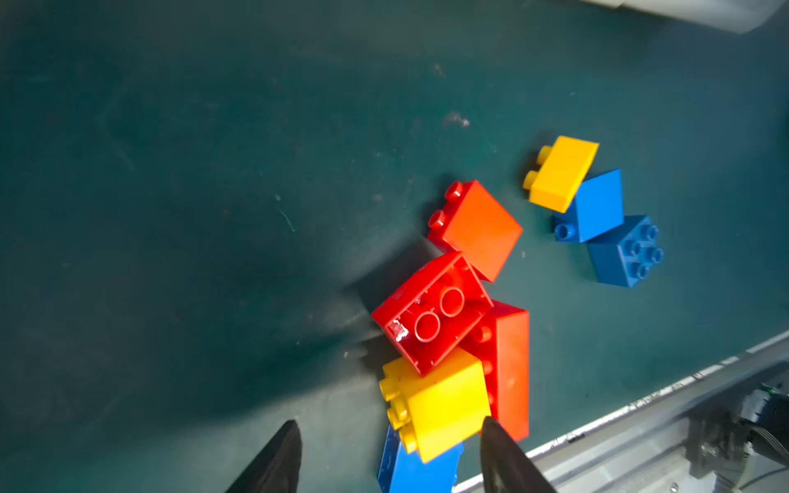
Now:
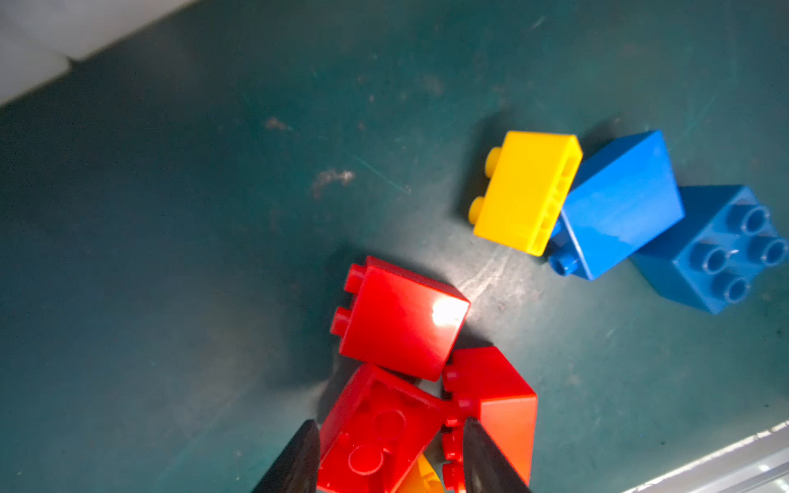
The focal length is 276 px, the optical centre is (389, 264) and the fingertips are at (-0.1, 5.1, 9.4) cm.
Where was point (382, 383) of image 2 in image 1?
[464, 263]
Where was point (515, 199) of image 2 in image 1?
[559, 175]
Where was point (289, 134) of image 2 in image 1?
[442, 78]
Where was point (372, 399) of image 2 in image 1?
[449, 275]
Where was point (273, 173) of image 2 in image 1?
[425, 97]
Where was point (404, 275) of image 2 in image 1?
[493, 199]
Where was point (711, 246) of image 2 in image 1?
[634, 240]
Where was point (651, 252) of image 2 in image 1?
[604, 241]
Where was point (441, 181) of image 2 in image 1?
[511, 154]
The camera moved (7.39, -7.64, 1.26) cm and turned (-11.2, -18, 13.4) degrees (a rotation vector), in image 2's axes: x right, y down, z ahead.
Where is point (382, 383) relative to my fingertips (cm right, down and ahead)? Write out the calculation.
Match in image 1: (464, 263)
Lens distortion: small
Corrected for the turn = (464, 263) rotated by (11.2, 18, -13.4) degrees = (563, 172)
Disparity in y = 172 - 383 = -211 px
Pixels from centre = 172 - 264 = -92 px
Depth = (focal length * move down - pixels from centre * move ahead) / disparity = (276 * (-7.64) - (-92) * 1.26) / (-211) = (-2108.64 - (-115.92)) / (-211) = -1992.72 / (-211) = 9.4 cm
Right of the camera: about -0.2 cm
Down from the camera: about 3.8 cm
Offset = (right, down, depth) - fingertips = (-0.2, 3.8, 9.4) - (-0.1, 5.1, 9.4) = (-0.1, -1.3, 0.0) cm
Would the fingertips close on that exact spot? maybe
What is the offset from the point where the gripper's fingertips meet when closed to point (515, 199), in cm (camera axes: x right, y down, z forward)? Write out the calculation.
Match in image 1: (559, 175)
Lens distortion: small
Corrected for the turn = (559, 175) rotated by (11.2, 18, -13.4) degrees = (700, -1)
Disparity in y = -1 - 199 = -200 px
Pixels from centre = -1 - 264 = -265 px
Depth = (focal length * move down - pixels from centre * move ahead) / disparity = (276 * (-7.64) - (-265) * 1.26) / (-200) = (-2108.64 - (-333.9)) / (-200) = -1774.74 / (-200) = 8.9 cm
Right of the camera = (x - centre x) * depth / focal length = (515 - 389) * 8.9 / 276 = 4.1 cm
Down from the camera = (y - centre y) * depth / focal length = (199 - 264) * 8.9 / 276 = -2.1 cm
Offset = (right, down, depth) - fingertips = (4.1, -2.1, 8.9) - (-0.1, 5.1, 9.4) = (4.2, -7.2, -0.5) cm
Would the fingertips close on that exact spot? no
